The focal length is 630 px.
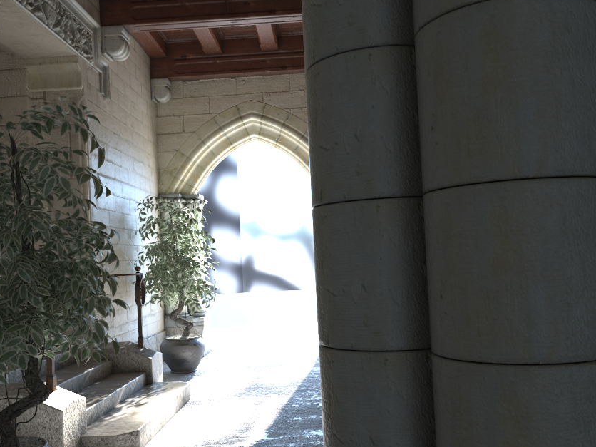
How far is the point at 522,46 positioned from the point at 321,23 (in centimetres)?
35

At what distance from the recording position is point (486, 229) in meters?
0.81

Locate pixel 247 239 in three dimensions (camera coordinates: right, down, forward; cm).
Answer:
(-69, 22, 854)

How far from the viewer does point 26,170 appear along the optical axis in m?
2.48

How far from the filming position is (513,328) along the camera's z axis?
2.58 ft

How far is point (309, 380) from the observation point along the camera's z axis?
503 cm

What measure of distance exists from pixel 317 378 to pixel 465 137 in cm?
449

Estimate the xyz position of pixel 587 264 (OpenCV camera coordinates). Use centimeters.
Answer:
(36, 5, 79)

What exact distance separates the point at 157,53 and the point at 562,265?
20.6 ft

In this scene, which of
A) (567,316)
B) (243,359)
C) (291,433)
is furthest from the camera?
(243,359)

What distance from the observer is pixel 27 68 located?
184 inches

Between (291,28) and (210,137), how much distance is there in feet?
4.58

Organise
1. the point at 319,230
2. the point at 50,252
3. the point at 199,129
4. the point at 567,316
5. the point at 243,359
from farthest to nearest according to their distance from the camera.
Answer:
the point at 199,129, the point at 243,359, the point at 50,252, the point at 319,230, the point at 567,316

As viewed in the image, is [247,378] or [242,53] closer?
[247,378]

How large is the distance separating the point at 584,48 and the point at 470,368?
434 mm

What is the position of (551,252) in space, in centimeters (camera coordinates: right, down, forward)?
(31, 4, 78)

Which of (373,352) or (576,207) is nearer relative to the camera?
(576,207)

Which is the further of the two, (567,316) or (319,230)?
(319,230)

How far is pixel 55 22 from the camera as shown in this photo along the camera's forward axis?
4.24 m

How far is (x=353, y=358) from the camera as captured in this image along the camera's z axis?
97 centimetres

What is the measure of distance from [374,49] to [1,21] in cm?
371

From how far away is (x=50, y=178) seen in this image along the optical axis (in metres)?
2.17

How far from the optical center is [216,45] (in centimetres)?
640
